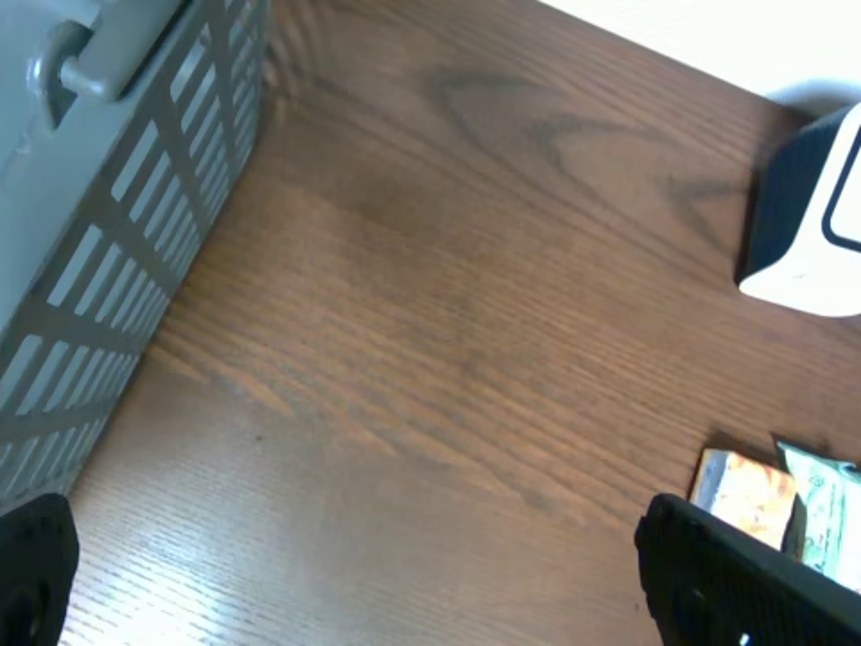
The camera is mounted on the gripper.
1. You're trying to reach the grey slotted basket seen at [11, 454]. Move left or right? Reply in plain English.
To center on the grey slotted basket seen at [11, 454], the arm must translate left.
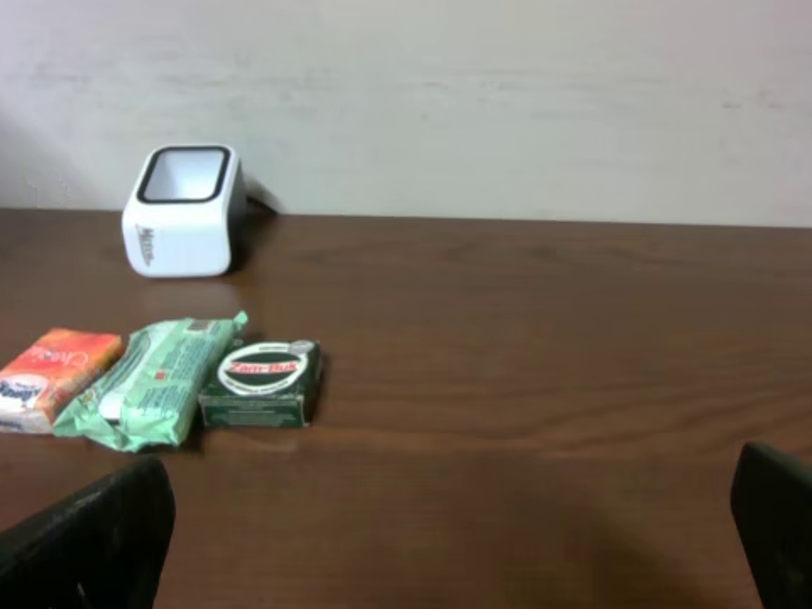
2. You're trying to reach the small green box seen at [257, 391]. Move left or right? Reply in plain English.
To center on the small green box seen at [257, 391], the arm must translate left.
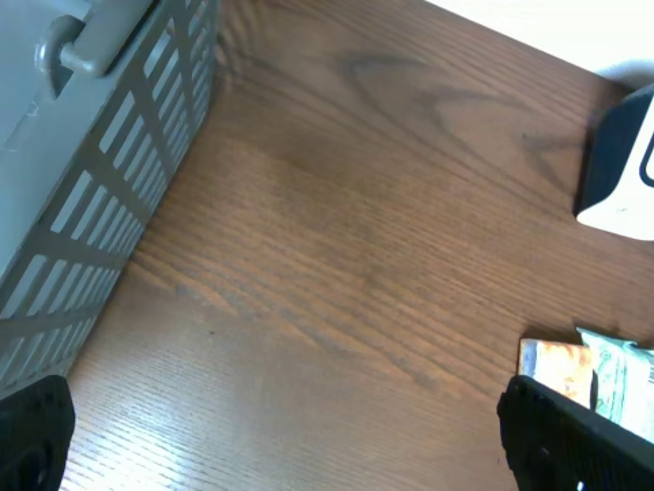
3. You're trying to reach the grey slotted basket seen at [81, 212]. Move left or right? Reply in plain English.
To center on the grey slotted basket seen at [81, 212], the arm must translate left.
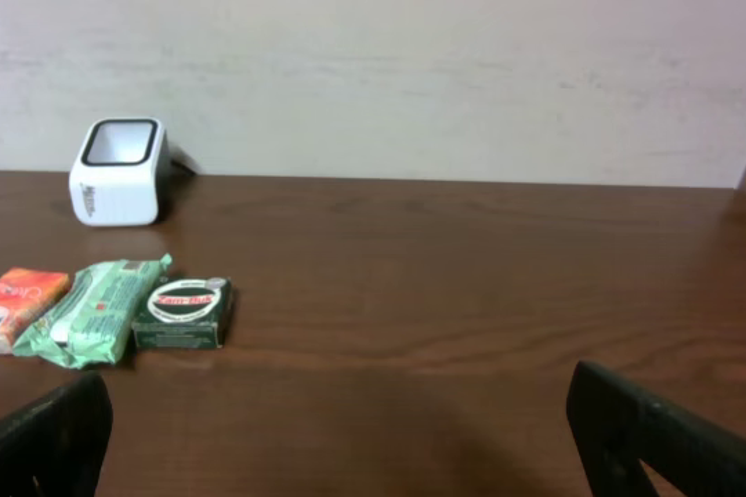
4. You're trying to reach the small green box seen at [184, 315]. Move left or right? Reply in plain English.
To center on the small green box seen at [184, 315], the arm must translate left.
